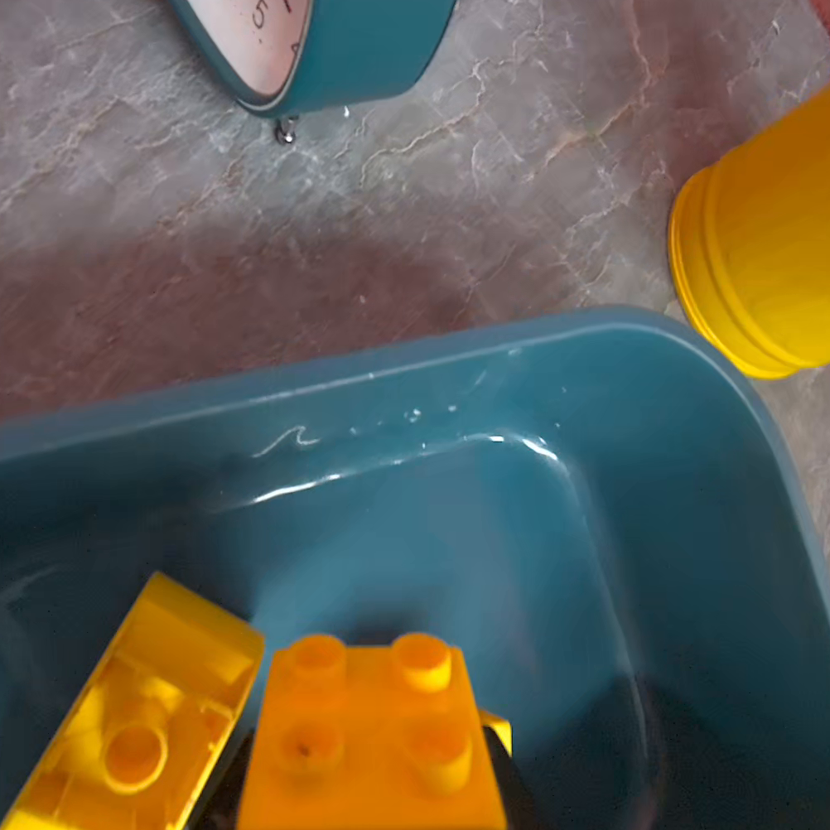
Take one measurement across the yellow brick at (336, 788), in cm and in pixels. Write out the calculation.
Actual size ≈ 3.2 cm
Edge pixels: (243, 788), (499, 788)
Size in the image = 499 − 243 = 256 px
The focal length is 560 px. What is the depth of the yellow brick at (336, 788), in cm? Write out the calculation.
Distance from the camera = focal length × actual size / size in the image = 560 × 3.2 / 256 = 7.0 cm
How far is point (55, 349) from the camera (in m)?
0.146
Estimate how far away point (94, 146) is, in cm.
15.8
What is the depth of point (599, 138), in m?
0.228
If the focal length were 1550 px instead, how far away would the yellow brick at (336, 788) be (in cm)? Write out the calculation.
Distance from the camera = focal length × actual size / size in the image = 1550 × 3.2 / 256 = 19.4 cm
